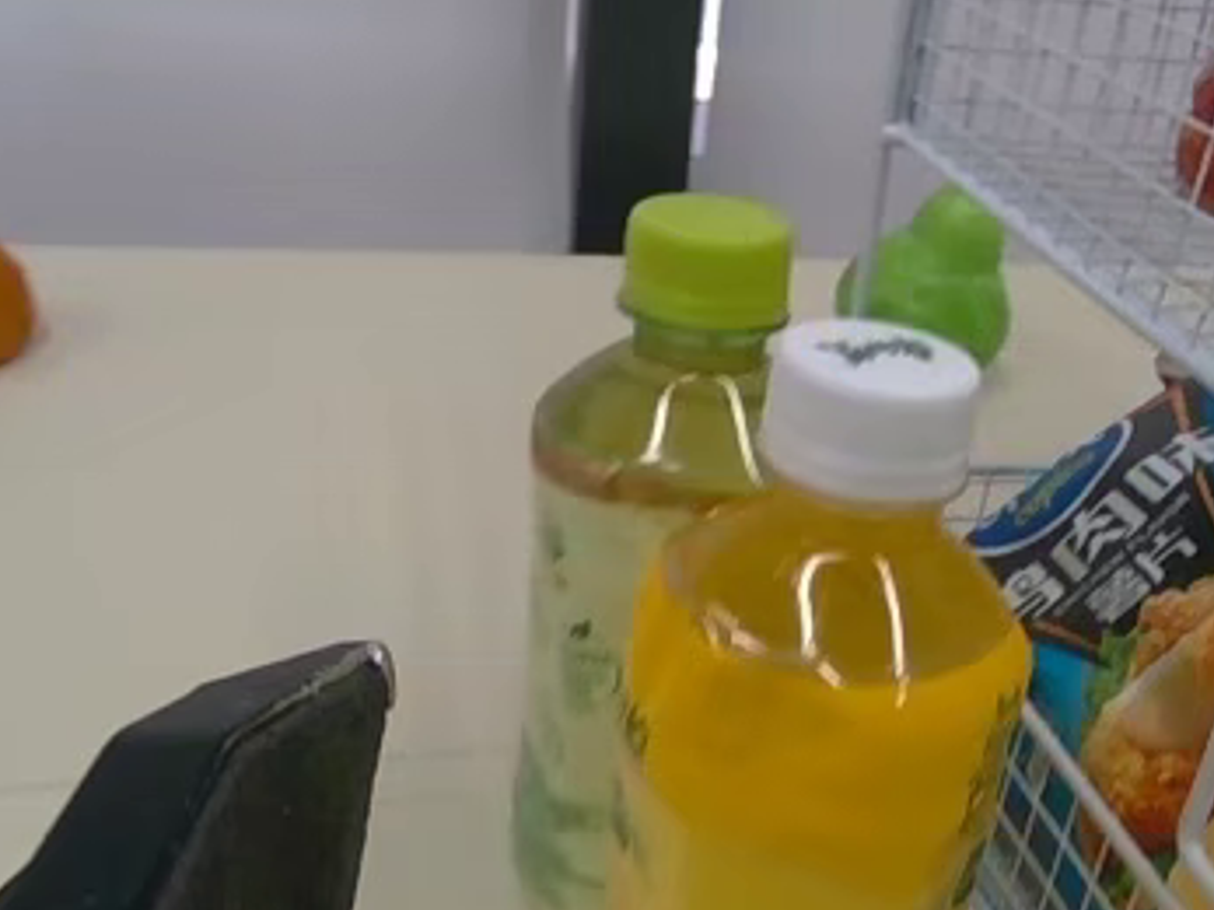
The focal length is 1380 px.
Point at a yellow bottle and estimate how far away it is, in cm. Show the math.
Pixel: (802, 803)
Edges: (627, 726), (995, 812)
Size in the image = sqrt((995 - 627)^2 + (812 - 726)^2) = 378 px
Actual size ≈ 6.0 cm
Distance = focal length * actual size / size in the image = 1380 * 6.0 / 378 = 21.9 cm
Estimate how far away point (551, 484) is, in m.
0.258
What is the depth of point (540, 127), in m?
0.756
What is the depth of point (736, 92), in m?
0.770
